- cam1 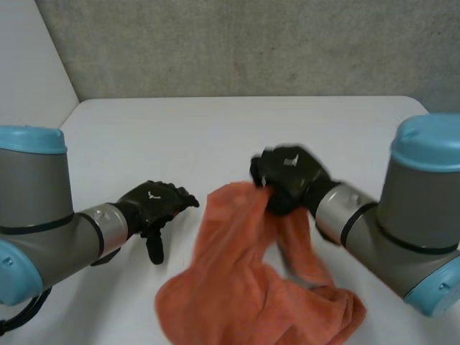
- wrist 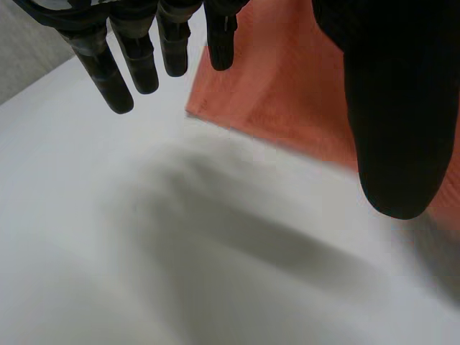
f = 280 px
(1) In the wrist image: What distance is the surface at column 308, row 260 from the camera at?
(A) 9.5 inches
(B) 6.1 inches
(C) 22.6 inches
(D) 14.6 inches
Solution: B
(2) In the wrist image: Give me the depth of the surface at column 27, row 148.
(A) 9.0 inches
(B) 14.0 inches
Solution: B
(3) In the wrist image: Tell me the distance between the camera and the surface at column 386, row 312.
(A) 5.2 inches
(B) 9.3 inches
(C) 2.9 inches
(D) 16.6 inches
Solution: A
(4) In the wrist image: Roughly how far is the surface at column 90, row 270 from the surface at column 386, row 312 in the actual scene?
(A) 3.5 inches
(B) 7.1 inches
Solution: B
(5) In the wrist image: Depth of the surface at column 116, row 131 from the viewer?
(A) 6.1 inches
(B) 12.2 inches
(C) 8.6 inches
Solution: B
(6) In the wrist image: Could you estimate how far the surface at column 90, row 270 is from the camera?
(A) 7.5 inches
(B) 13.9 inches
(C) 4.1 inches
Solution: A
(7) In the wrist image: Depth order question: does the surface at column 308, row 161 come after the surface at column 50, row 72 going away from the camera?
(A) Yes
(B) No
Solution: B
